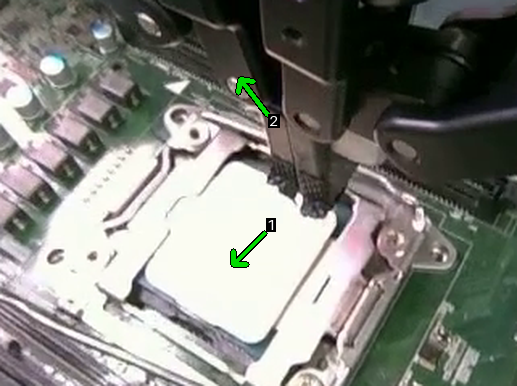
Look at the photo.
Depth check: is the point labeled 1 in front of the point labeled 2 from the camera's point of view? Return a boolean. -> false
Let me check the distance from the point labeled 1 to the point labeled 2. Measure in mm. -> approximately 71 mm
